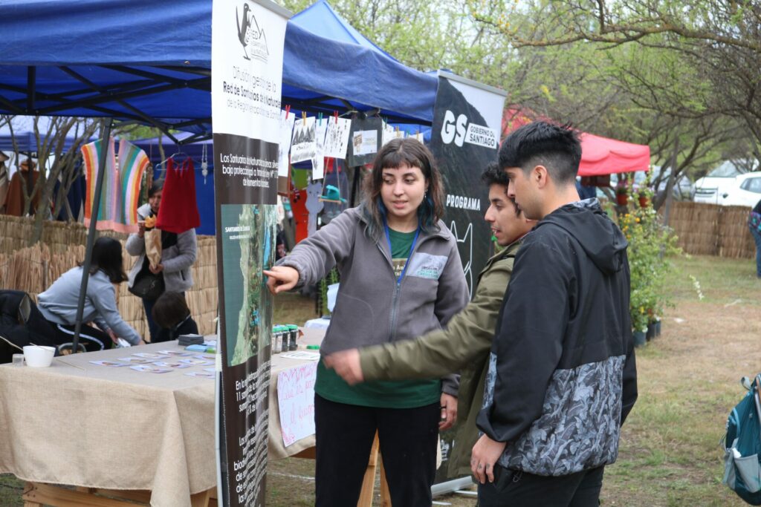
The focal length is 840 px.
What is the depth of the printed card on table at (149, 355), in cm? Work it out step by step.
Opposite edges: (132, 355), (166, 356)
Real size ≈ 16.8 cm
Size in pixels = √((166 - 132)² + (356 - 355)²) = 34 px
Depth = focal length · real size / size in pixels = 840 · 16.8 / 34 = 415.1 cm
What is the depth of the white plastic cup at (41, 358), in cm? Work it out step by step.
Opposite edges: (22, 353), (55, 353)
Real size ≈ 13.7 cm
Size in pixels = 55 - 22 = 33 px
Depth = focal length · real size / size in pixels = 840 · 13.7 / 33 = 348.7 cm
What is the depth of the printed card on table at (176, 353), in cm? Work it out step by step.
Opposite edges: (158, 352), (190, 354)
Real size ≈ 16.2 cm
Size in pixels = √((190 - 158)² + (354 - 352)²) = 32 px
Depth = focal length · real size / size in pixels = 840 · 16.2 / 32 = 425.2 cm
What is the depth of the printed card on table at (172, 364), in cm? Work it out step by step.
Opposite edges: (155, 364), (191, 364)
Real size ≈ 16.8 cm
Size in pixels = 191 - 155 = 36 px
Depth = focal length · real size / size in pixels = 840 · 16.8 / 36 = 392.0 cm
